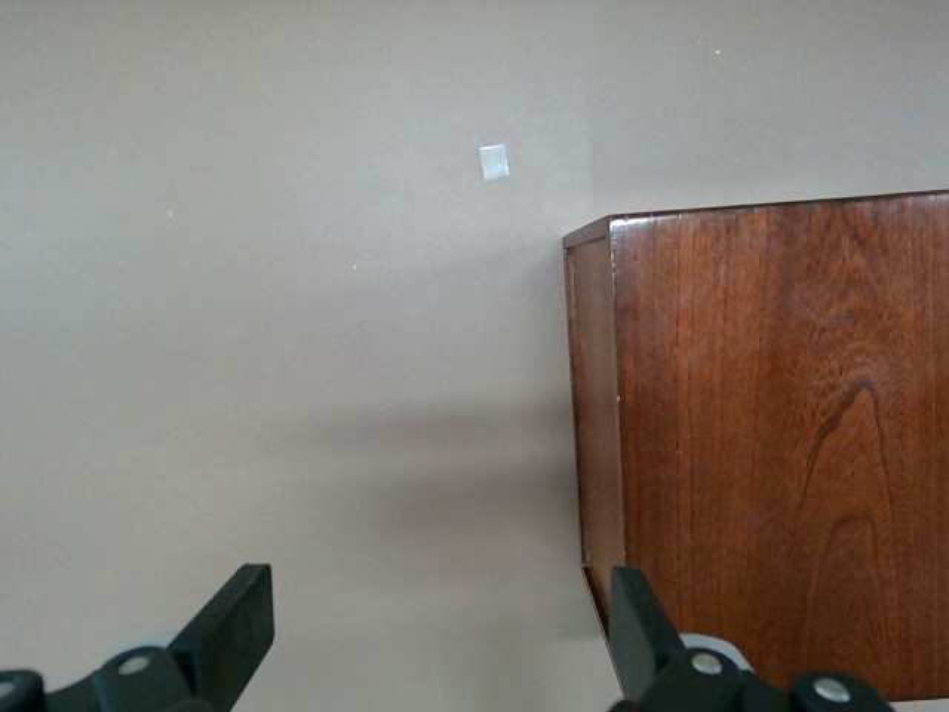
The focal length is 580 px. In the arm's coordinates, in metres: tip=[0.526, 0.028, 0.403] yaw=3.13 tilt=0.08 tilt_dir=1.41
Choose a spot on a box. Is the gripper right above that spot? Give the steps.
Box: at (771, 430)
Going straight down, the gripper lands at: (473, 356)
Gap right in the picture ≈ 0.193 m
Gap up in the picture ≈ -0.020 m
Picture right, in the arm's axes = (cos(yaw), sin(yaw)) = (cos(3.13), sin(3.13)) = (-1.000, 0.012)
Picture up, in the arm's axes = (-sin(yaw), cos(yaw)) = (-0.012, -1.000)
Move = gap right × picture right + gap up × picture up = 0.193 × (-1.000, 0.012) + (-0.020) × (-0.012, -1.000) = (-0.193, 0.022) m
Goal = tip + move = (0.526, 0.028) + (-0.193, 0.022) = (0.333, 0.050) m
Length of the move = √((-0.193)² + 0.022²) = 0.194 m
Lined up (within 0.02 m)? 0.194 ≥ 0.02, so no
